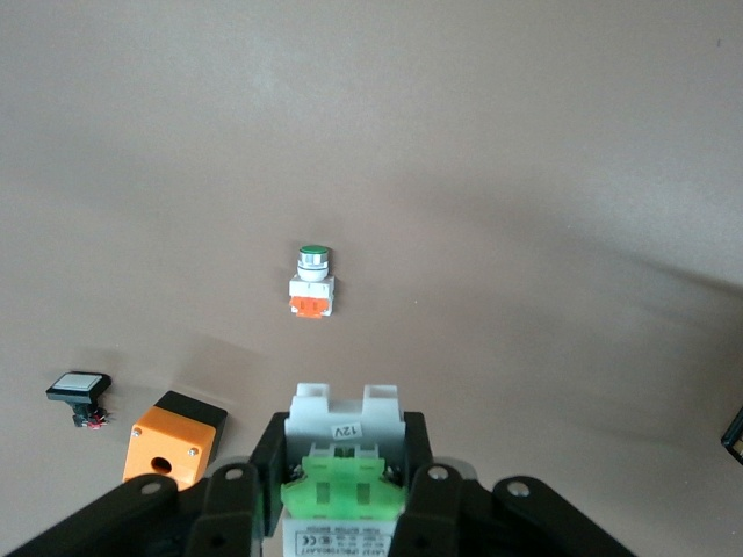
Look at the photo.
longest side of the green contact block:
1.4 in
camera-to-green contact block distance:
5.3 in
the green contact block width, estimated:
0.8 in
